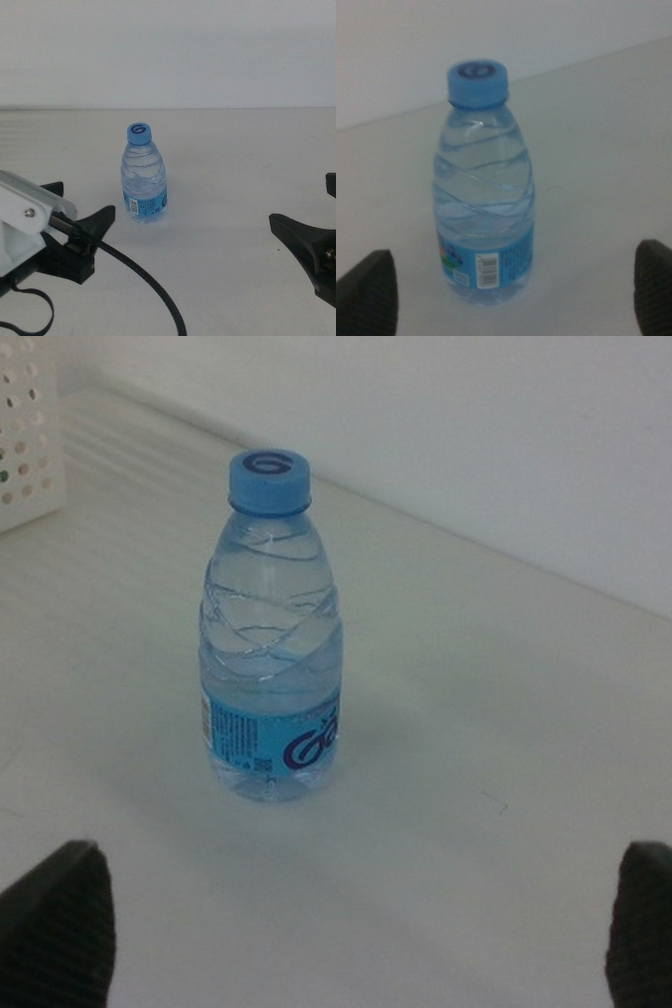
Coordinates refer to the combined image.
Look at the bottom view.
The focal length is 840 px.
need width of the bottle seen at (270,628)
Use inches. Answer in JSON.

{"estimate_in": 2.4}

